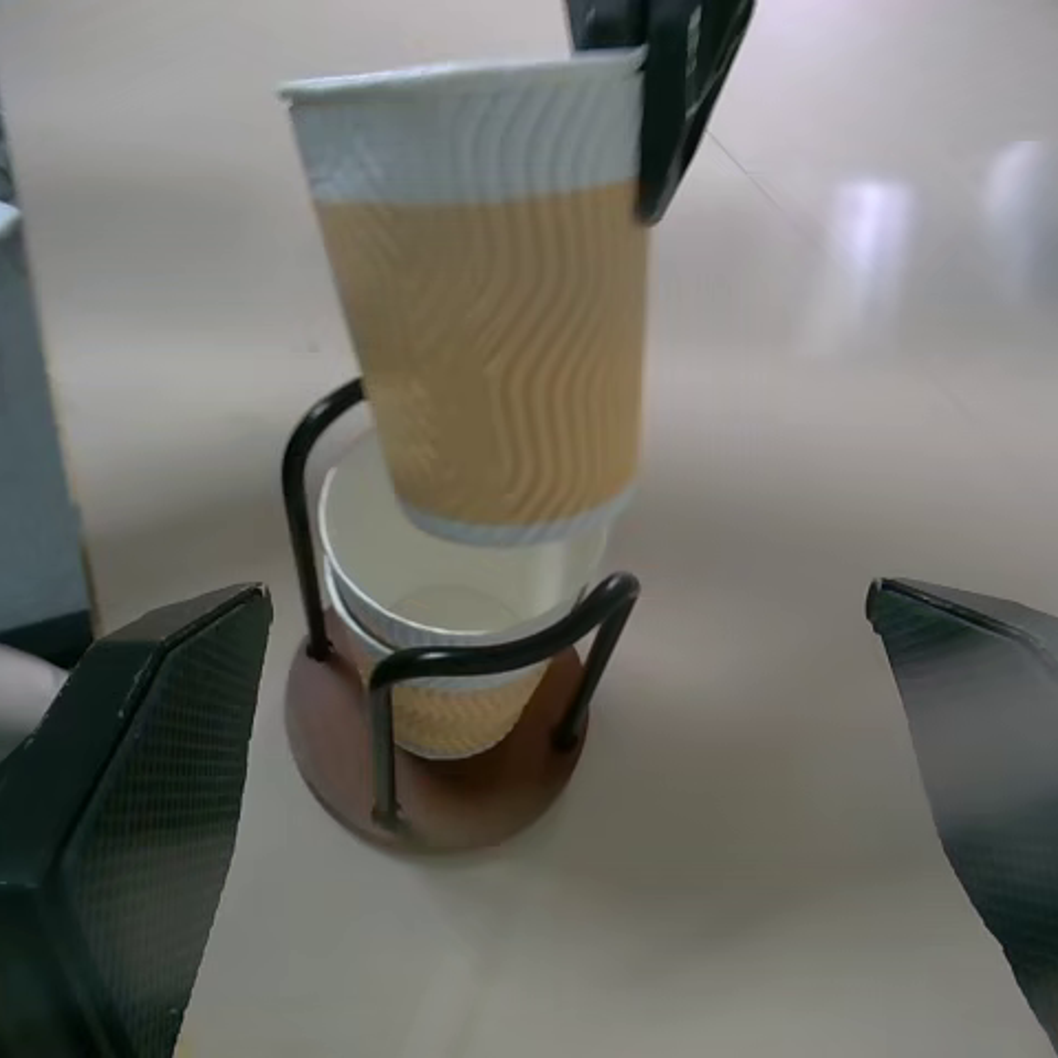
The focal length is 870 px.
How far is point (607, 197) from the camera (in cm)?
15.0
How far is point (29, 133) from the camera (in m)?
0.479
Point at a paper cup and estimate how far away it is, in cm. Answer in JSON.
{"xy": [472, 188], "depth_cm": 14.2}
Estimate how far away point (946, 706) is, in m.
0.087
